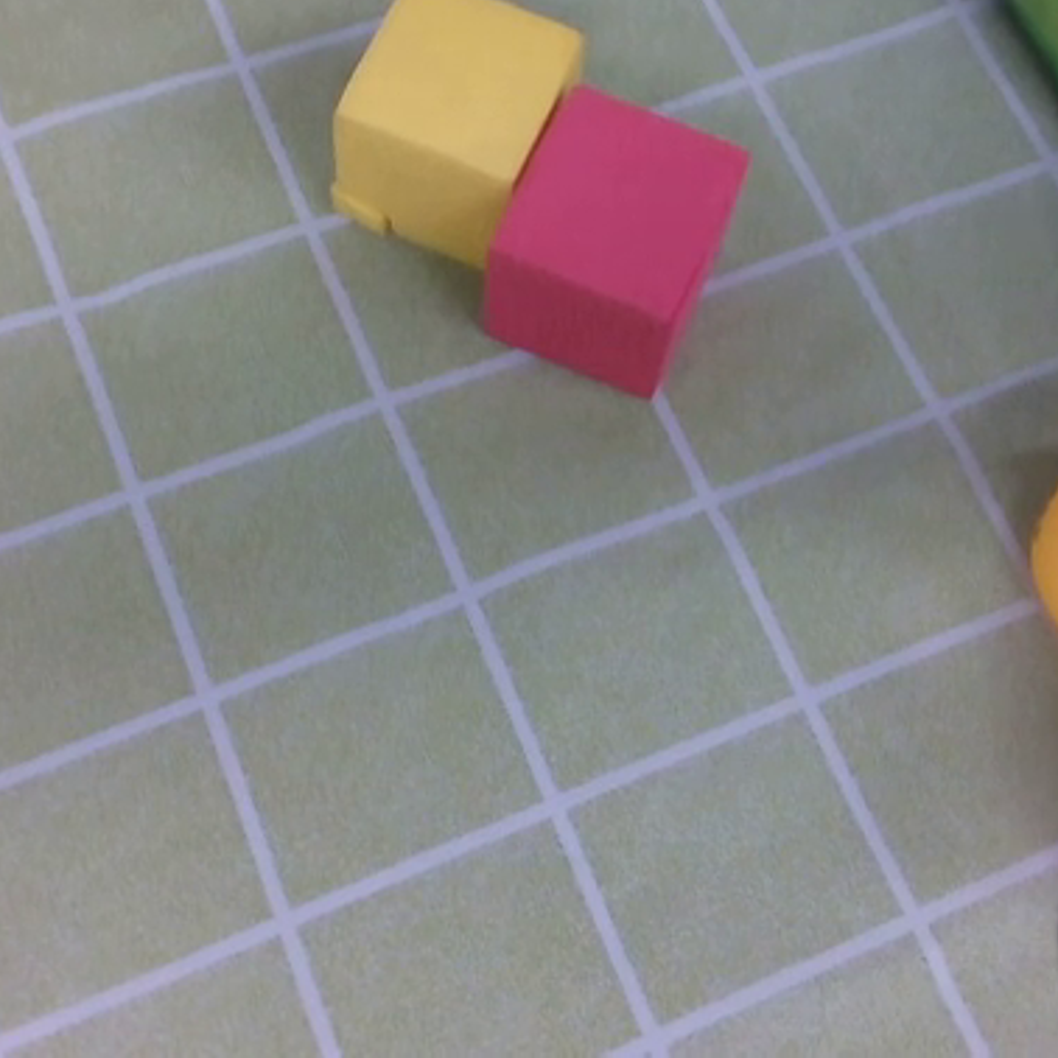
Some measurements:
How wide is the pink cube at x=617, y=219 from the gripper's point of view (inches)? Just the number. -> 1.5
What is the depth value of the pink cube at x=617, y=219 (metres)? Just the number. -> 0.301
